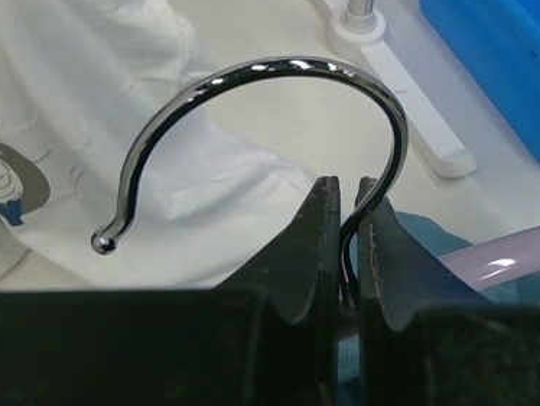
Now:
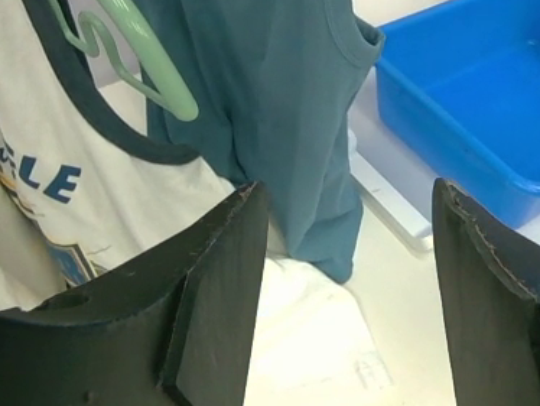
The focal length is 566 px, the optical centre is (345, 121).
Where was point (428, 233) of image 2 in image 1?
[459, 156]
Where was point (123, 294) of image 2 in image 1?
on the gripper
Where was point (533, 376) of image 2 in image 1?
on the gripper
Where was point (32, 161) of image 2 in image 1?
out of view
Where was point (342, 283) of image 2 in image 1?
hidden
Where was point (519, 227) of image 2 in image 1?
out of view
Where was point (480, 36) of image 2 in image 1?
out of view
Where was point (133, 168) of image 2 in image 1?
out of view
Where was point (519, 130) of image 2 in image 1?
out of view
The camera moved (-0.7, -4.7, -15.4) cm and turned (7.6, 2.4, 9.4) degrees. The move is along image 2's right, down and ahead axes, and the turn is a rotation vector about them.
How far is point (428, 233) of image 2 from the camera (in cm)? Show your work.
Same point in image 1: (459, 156)
Lens distortion: small
Corrected for the turn = (459, 156) rotated by (-7.6, -2.4, -9.4) degrees = (446, 214)
Disparity in y = 214 - 233 = -19 px
Pixels from centre = 214 - 121 = 93 px
Depth = (focal length · move down - pixels from centre · move ahead) / disparity = (566 · (-4.7) - 93 · (-15.4)) / (-19) = (-2660.2 - (-1432.2)) / (-19) = -1228 / (-19) = 64.6 cm
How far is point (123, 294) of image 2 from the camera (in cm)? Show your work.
Same point in image 1: it moves with the camera, so can't triangulate
Depth by eye ≈ 7.6 cm
